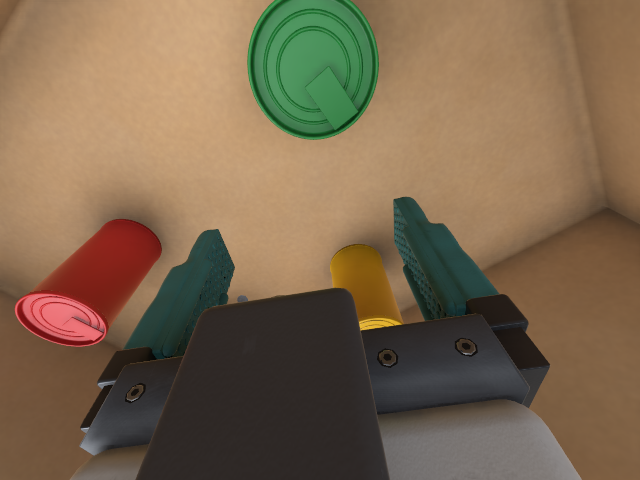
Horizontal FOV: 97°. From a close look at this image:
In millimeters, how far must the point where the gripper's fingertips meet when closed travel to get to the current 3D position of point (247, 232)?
145

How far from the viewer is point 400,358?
65 mm

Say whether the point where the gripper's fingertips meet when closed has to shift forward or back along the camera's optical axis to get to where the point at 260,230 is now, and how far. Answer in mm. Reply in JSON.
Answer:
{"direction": "forward", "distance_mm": 128}

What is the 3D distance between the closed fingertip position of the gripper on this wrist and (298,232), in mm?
132

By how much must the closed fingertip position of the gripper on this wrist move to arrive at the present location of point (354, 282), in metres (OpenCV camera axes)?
(0.037, 0.041, 0.097)

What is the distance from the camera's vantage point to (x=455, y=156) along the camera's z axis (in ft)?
0.826

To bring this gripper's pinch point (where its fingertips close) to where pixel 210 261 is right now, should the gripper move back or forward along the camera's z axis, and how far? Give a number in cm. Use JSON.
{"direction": "back", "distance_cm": 2.7}

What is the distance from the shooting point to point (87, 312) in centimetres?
20.6

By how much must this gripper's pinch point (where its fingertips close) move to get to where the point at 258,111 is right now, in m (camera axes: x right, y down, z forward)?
(-0.042, -0.099, 0.066)

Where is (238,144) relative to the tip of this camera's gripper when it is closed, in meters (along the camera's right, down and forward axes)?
(-0.062, -0.077, 0.080)

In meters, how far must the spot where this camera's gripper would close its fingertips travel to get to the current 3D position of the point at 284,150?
0.114

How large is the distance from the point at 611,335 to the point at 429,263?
228 mm

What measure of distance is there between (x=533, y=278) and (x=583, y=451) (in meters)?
0.144

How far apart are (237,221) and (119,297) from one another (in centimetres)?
11.4

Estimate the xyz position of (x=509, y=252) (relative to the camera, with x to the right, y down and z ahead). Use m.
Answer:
(0.210, 0.014, 0.315)

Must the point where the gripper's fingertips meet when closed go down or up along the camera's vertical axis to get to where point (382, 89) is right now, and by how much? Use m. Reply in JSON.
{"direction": "up", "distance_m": 0.113}

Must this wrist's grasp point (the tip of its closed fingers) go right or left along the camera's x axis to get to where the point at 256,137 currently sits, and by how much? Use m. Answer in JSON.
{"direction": "left", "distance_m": 0.046}

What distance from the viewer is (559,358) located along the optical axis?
0.230 meters

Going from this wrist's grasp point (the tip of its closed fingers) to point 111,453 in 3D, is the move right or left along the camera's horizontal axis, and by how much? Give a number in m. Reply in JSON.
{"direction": "left", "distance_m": 0.037}

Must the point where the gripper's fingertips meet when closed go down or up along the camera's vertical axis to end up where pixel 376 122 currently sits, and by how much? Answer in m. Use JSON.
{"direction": "up", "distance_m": 0.094}
